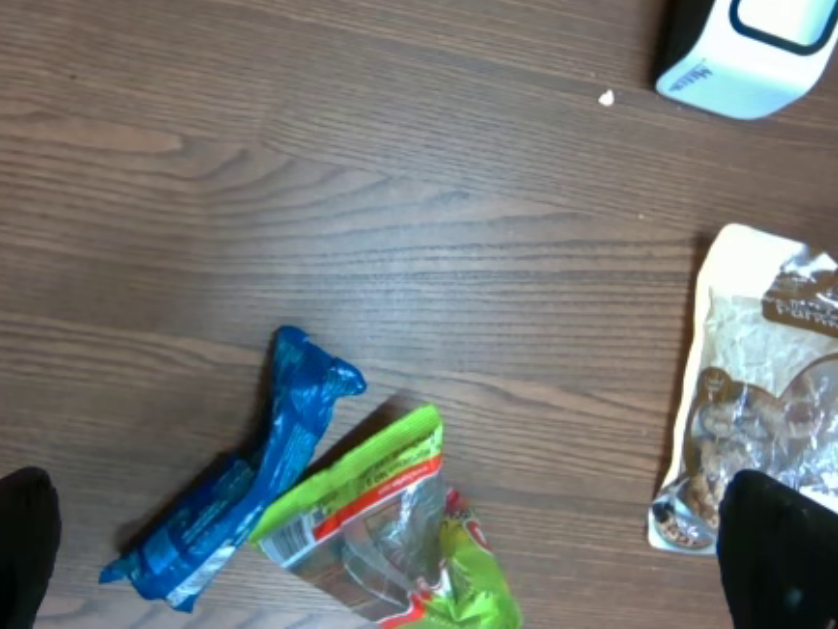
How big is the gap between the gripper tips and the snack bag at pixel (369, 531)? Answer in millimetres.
about 270mm
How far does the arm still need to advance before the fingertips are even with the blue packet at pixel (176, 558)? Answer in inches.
about 6.7in
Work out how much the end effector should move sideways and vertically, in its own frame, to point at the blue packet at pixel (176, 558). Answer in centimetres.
11.2cm left; 21.3cm down
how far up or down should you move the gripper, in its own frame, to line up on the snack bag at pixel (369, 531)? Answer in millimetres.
202mm down
